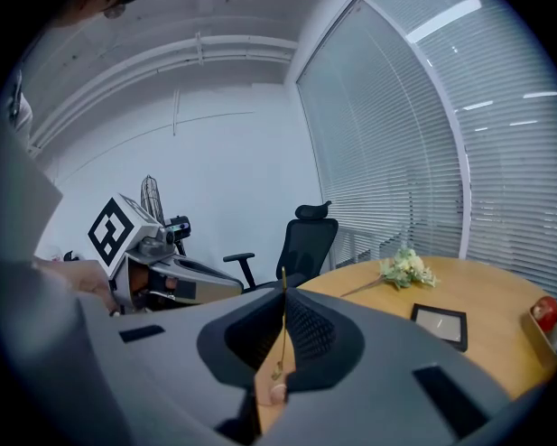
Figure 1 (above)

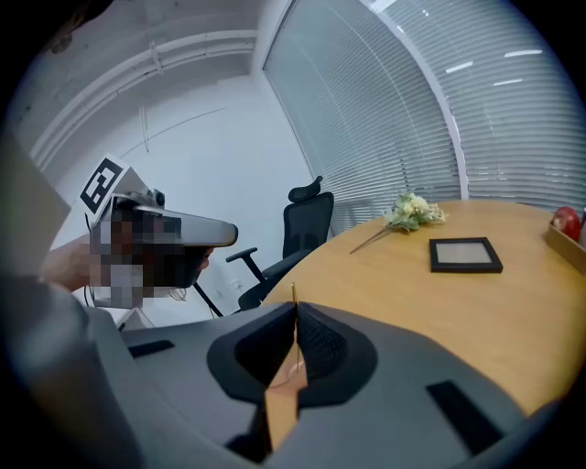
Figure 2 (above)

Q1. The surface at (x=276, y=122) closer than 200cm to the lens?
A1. Yep.

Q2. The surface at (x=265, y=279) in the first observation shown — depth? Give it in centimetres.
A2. About 141.4cm.

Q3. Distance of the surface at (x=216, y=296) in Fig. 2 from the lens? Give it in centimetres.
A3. About 123.1cm.

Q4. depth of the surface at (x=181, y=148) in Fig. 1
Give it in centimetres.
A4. About 110.8cm.

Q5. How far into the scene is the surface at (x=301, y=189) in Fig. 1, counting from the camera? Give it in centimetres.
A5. About 135.5cm.

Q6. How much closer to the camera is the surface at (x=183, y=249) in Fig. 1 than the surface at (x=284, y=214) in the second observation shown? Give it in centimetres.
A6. 31.0cm.

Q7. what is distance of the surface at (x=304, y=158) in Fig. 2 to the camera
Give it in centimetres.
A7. About 123.3cm.

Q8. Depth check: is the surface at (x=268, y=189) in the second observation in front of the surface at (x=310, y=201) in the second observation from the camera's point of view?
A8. Nope.

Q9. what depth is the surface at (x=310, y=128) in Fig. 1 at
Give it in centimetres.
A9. About 113.5cm.

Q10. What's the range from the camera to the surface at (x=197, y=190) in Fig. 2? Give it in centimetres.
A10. About 105.8cm.

